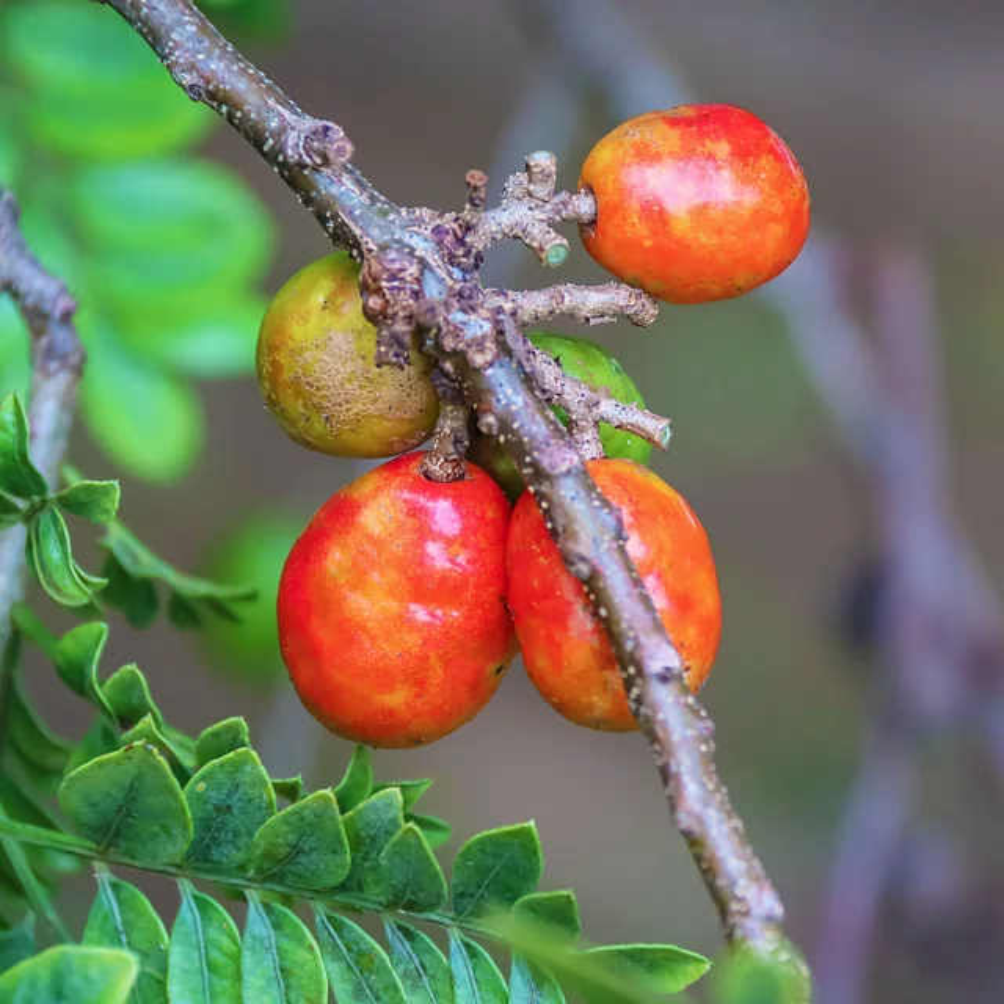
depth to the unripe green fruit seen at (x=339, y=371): 9.0 inches
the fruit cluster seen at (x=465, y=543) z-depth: 8.7 inches
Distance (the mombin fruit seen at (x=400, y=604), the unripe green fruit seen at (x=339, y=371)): 1.1 inches
